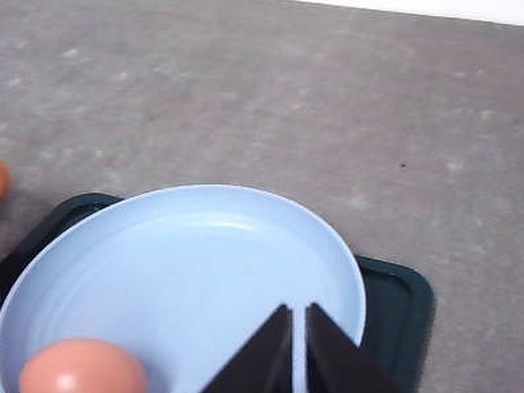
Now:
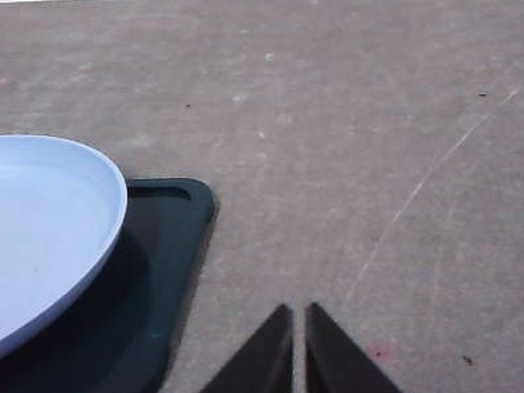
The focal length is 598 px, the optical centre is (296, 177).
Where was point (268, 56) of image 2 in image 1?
[485, 114]
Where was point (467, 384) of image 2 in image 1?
out of view
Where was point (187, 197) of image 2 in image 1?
[409, 292]
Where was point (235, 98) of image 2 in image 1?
[450, 166]
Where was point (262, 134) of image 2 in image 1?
[479, 221]
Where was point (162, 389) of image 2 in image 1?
out of view
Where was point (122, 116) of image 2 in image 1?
[340, 165]
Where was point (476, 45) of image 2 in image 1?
out of view
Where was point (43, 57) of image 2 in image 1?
[264, 72]
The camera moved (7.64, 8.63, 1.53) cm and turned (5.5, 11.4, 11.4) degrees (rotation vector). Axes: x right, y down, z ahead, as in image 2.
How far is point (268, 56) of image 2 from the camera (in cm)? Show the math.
Same point in image 1: (485, 114)
Lens distortion: small
Without the rotation = (485, 114) rotated by (-5.5, -11.4, -11.4) degrees = (350, 150)
Shift in y = 150 − 56 = 94 px
Pixels from centre = 150 − 177 = -27 px
Depth = (focal length × move down − pixels from centre × move ahead) / shift = (598 × 8.63 − (-27) × 1.53) / 94 = (5160.74 − (-41.31)) / 94 = 5202.05 / 94 = 55.3 cm
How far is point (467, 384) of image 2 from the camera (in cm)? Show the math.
Same point in image 1: out of view, so can't triangulate
Depth ≈ 24.6 cm
